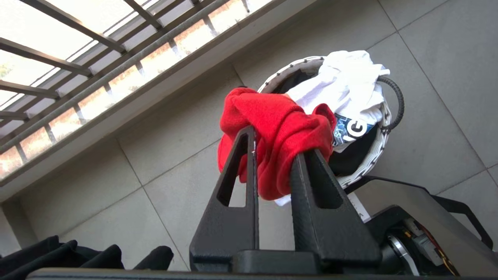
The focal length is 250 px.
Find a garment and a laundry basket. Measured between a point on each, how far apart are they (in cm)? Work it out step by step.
Garment: at (343, 88), depth ≈ 66.0 cm
Laundry basket: at (308, 64), depth ≈ 71.0 cm
Gap in the image plane ≈ 11.0 cm
Depth gap = 71.0 − 66.0 = 5.0 cm
Distance = √(gap in the image plane² + depth gap²) = √(11.0² + 5.0²) = 12.1 cm
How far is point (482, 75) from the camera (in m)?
0.926
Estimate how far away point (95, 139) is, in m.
1.071
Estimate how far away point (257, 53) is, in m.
1.075
